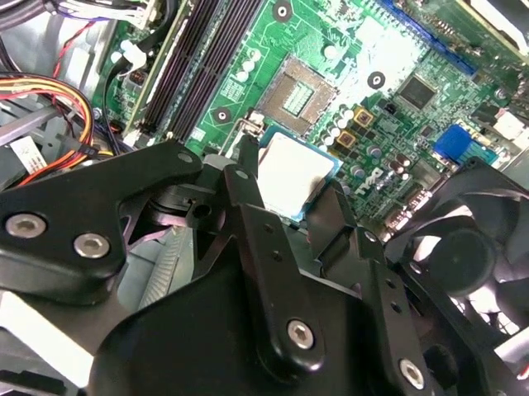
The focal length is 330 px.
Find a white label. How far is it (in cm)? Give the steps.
Pixel: (25, 148)
Edge pixels: (20, 159), (37, 149)
Span in the image = sqrt((37 - 20)**2 + (159 - 149)**2) = 20 px
True span ~ 1.2 cm
Depth = focal length * true span / span in the image = 330 * 1.2 / 20 = 19.8 cm
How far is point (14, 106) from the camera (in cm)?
22.4
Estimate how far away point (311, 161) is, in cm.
14.6
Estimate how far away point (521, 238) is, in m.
0.152
